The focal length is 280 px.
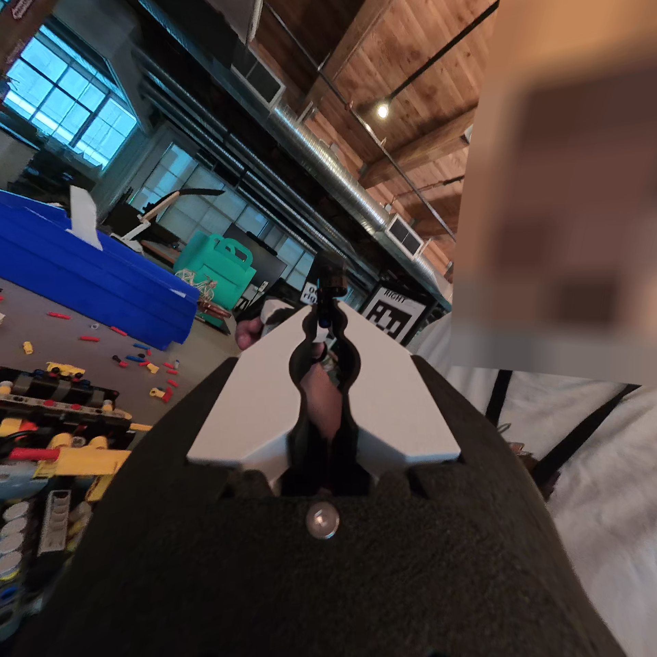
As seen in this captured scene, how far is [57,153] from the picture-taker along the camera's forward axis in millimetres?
4676

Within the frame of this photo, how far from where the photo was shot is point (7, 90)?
2.874 meters

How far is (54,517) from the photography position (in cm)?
12.7

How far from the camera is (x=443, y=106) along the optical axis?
2.777 m

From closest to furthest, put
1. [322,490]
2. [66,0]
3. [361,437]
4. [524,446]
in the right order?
[361,437]
[524,446]
[322,490]
[66,0]

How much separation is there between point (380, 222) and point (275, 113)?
184.1 cm

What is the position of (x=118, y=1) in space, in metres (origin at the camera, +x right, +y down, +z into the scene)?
(-2.896, -4.506, 3.803)

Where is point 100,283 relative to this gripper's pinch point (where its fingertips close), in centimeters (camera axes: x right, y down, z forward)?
(-34.6, -5.4, 26.6)

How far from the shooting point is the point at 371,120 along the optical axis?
3464mm

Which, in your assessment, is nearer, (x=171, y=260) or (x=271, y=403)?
(x=271, y=403)

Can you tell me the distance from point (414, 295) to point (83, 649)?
2.908 ft

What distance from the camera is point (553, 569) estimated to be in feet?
0.155

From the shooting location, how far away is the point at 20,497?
0.147 m

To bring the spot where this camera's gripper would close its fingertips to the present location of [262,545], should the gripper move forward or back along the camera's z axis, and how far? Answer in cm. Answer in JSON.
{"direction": "back", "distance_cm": 10.6}

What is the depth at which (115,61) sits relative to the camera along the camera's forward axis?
4.049 meters

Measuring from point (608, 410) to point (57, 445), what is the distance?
411mm

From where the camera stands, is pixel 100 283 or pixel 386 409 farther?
pixel 100 283

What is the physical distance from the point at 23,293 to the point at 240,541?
1.735 feet

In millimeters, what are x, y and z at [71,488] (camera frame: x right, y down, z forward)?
(-139, 87, 149)

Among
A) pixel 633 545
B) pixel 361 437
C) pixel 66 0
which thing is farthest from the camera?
pixel 66 0

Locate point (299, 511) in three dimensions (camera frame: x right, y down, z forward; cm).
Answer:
(-0.5, 3.4, 5.1)

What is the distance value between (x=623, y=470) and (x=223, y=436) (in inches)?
12.83

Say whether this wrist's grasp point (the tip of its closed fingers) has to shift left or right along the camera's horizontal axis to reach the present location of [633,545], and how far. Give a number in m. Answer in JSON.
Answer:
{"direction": "right", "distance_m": 0.221}

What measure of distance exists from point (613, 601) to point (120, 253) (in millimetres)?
823

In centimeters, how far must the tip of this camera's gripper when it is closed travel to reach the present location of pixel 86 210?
43.3

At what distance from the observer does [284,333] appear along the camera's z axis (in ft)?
0.348
